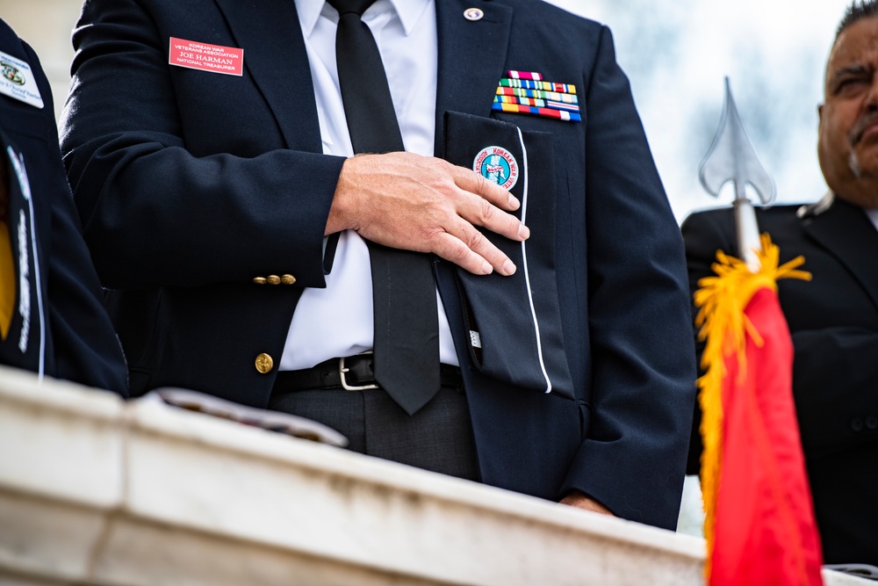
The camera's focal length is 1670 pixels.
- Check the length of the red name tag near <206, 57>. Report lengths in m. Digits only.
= 0.08
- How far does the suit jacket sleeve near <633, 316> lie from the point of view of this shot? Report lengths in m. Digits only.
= 1.71
